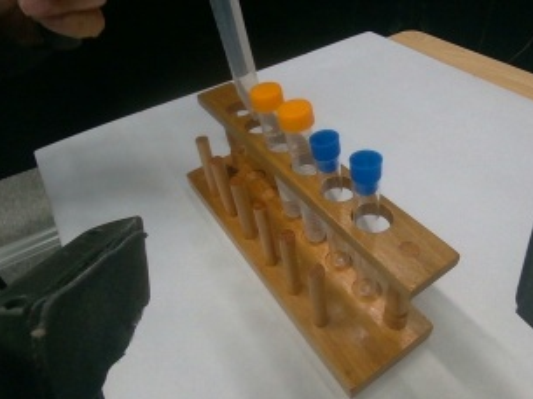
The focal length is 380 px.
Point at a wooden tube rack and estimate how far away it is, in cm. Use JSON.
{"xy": [362, 331], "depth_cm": 23.7}
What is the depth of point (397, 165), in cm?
37.1
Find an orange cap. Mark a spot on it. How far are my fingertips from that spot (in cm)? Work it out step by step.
Where the fingertips would meet: pixel (322, 231), depth: about 11.2 cm
Orange cap: pixel (294, 111), depth: about 21.5 cm
Forward = object depth - fingertip depth = 21.5 - 11.2 = 10.3 cm
Right of the fingertips: about -0.8 cm
Down from the fingertips: about -6.2 cm
Straight-line distance = sqrt(forward^2 + right^2 + down^2) = sqrt(10.3^2 + (-0.8)^2 + (-6.2)^2) = 12.0 cm
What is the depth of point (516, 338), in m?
0.242
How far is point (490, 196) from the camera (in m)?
0.331
